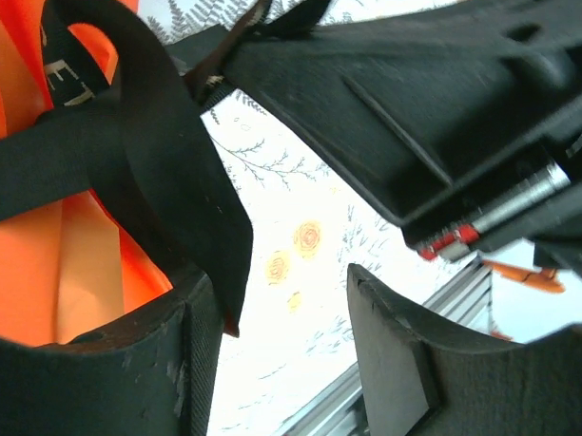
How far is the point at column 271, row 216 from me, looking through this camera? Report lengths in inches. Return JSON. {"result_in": 11.3}
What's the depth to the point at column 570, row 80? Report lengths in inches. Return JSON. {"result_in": 3.9}
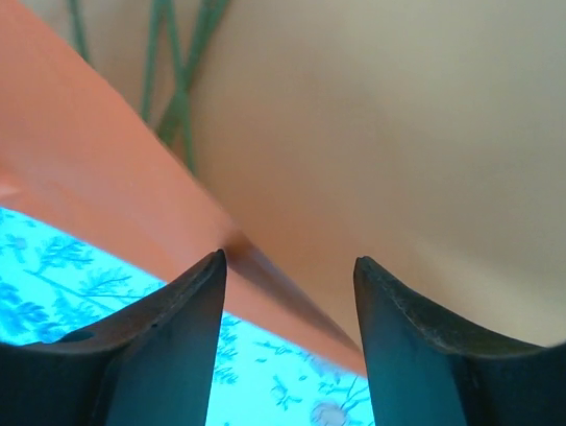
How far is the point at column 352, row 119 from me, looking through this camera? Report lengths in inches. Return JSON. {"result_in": 7.4}
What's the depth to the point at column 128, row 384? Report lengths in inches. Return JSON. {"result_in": 2.5}
